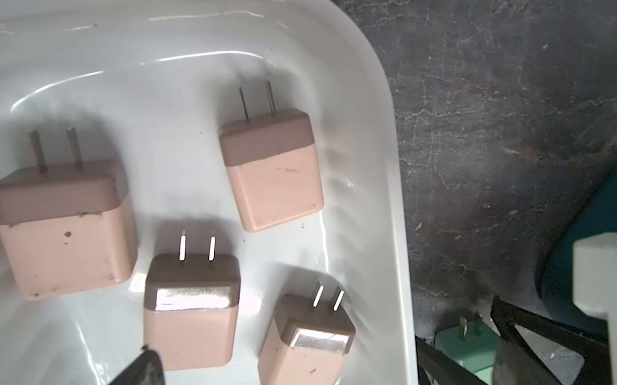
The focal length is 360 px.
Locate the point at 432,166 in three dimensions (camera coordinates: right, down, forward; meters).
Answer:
(0.077, -0.015, 0.219)

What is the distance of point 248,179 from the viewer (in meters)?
0.158

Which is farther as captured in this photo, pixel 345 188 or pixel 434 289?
pixel 434 289

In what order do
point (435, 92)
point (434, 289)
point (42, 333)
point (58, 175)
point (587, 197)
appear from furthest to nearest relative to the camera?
point (587, 197) > point (434, 289) > point (435, 92) > point (42, 333) > point (58, 175)

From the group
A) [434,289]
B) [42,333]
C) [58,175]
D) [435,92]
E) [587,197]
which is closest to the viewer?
[58,175]

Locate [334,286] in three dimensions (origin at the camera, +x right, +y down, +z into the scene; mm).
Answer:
(16, 51, 215)

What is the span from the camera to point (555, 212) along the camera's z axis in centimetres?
26.0

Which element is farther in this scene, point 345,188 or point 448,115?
point 448,115

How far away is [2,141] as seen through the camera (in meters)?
0.150

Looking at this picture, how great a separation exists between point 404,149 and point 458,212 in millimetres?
60

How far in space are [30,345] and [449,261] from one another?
0.744ft

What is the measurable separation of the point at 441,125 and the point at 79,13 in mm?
183

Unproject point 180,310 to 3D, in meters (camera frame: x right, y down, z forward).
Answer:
(-0.056, 0.049, 0.164)

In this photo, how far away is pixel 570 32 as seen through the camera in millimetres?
224

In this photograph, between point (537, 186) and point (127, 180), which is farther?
point (537, 186)

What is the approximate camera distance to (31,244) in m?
0.141

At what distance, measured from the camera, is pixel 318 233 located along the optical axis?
0.205m

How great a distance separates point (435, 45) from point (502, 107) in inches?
2.48

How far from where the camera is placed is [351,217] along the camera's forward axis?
0.180m

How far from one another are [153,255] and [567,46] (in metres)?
0.275

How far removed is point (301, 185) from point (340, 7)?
8.8 cm

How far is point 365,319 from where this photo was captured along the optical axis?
0.644 feet

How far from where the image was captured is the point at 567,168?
25.3cm
